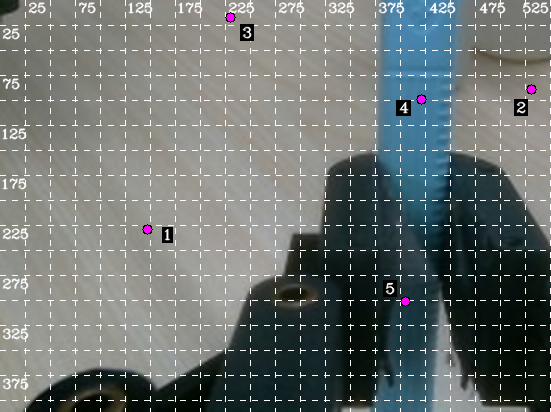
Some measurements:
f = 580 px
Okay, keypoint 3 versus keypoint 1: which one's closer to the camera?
keypoint 1

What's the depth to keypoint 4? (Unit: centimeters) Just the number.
7.6

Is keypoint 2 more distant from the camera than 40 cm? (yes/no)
no

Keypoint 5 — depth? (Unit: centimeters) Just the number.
8.8

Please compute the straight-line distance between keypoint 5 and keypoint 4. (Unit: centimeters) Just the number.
3.1

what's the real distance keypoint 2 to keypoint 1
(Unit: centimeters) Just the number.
18.5

